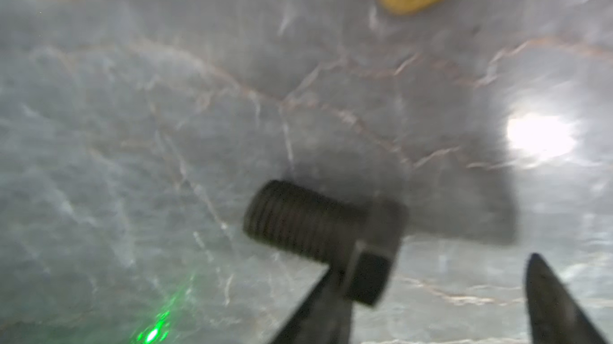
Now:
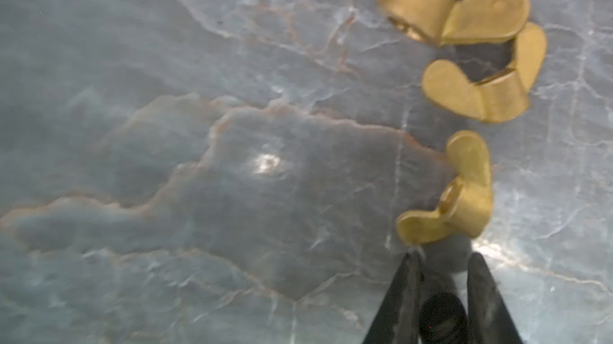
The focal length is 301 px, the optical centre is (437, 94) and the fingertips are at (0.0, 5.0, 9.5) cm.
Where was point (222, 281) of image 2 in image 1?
[190, 80]
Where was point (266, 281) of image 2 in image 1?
[240, 78]
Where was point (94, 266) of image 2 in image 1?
[48, 68]
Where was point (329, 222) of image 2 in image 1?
out of view
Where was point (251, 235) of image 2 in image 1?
[203, 19]
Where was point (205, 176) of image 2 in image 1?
out of view
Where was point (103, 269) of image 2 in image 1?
[58, 71]
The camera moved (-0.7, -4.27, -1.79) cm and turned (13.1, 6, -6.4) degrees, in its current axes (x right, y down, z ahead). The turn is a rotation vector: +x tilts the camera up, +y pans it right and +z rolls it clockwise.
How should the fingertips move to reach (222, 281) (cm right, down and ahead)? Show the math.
Same point in image 1: (190, 80)
Lens distortion: small
With the camera's turn undone = (190, 80) rotated by (-13.1, -6, 6.4) degrees = (130, 119)
Shift in y = 119 - 281 = -162 px
Pixels from centre = 119 - 94 = 25 px
Depth = (focal length · move down - pixels from centre · move ahead) / shift = (301 · (-4.27) - 25 · (-1.79)) / (-162) = (-1285.27 - (-44.75)) / (-162) = -1240.52 / (-162) = 7.7 cm
Right of the camera ≈ -5.6 cm
Down from the camera ≈ 4.5 cm
From the fingertips = (right, down, depth) - fingertips = (-5.6, 4.5, 7.7) - (0.0, 5.0, 9.5) = (-5.6, -0.5, -1.8) cm
Would closing now pinch that exact spot? no
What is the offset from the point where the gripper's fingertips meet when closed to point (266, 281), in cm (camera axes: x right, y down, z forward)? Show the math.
Same point in image 1: (240, 78)
Lens distortion: small
With the camera's turn undone = (240, 78) rotated by (-13.1, -6, 6.4) degrees = (190, 123)
Shift in y = 123 - 281 = -158 px
Pixels from centre = 123 - 94 = 29 px
Depth = (focal length · move down - pixels from centre · move ahead) / shift = (301 · (-4.27) - 29 · (-1.79)) / (-158) = (-1285.27 - (-51.91)) / (-158) = -1233.36 / (-158) = 7.8 cm
Right of the camera ≈ -4.5 cm
Down from the camera ≈ 4.6 cm
From the fingertips = (right, down, depth) - fingertips = (-4.5, 4.6, 7.8) - (0.0, 5.0, 9.5) = (-4.5, -0.4, -1.7) cm
Would closing now pinch that exact spot? maybe
